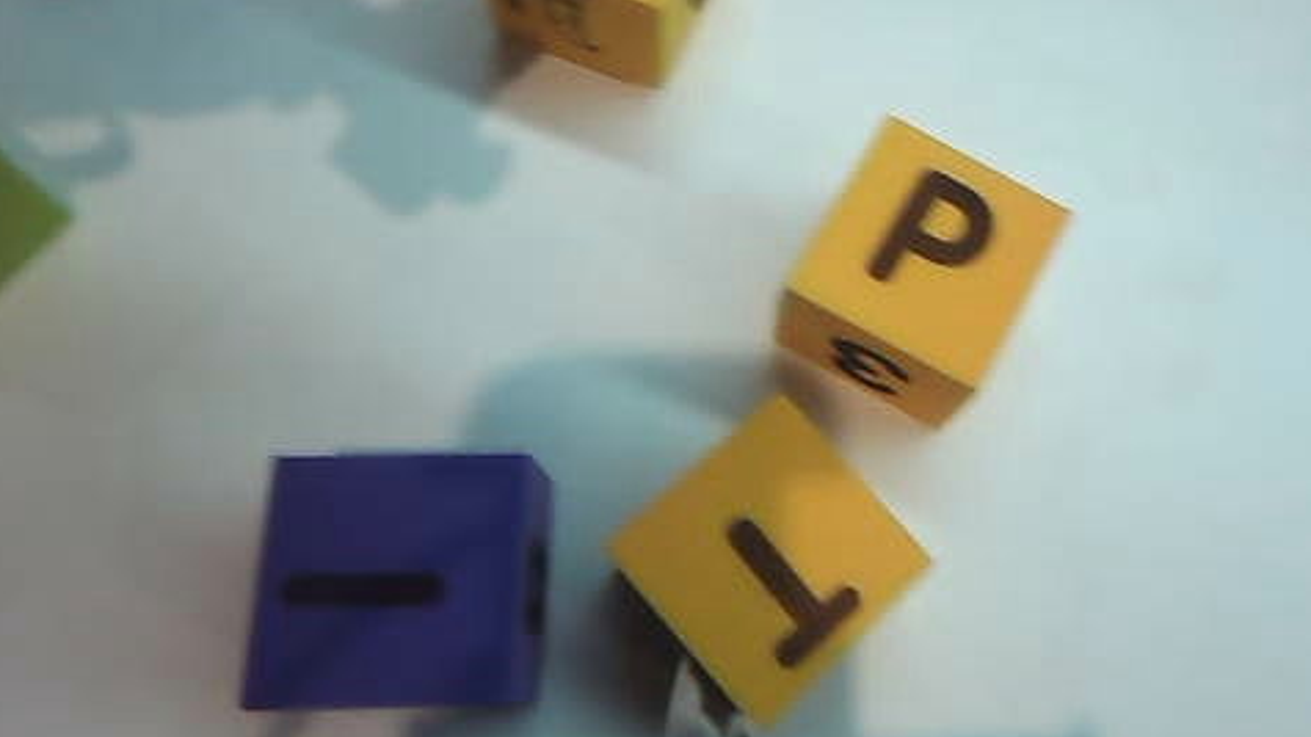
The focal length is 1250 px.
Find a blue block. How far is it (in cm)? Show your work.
Pixel: (407, 564)
Opposite edges: (397, 456), (397, 705)
Size in pixels = 705 − 456 = 249 px
Real size ≈ 4.9 cm
Distance from the camera = focal length × real size / size in pixels = 1250 × 4.9 / 249 = 24.6 cm
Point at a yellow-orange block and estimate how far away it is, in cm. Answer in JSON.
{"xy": [909, 288], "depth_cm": 28.4}
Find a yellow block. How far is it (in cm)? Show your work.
Pixel: (768, 556)
Opposite edges: (682, 639), (860, 482)
Size in pixels = √((860 − 682)² + (639 − 482)²) = 237 px
Real size ≈ 4.9 cm
Distance from the camera = focal length × real size / size in pixels = 1250 × 4.9 / 237 = 25.8 cm
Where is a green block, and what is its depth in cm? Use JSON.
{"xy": [1, 213], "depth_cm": 30.4}
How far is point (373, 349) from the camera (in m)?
0.32
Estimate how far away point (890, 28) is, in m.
0.36
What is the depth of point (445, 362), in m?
0.32
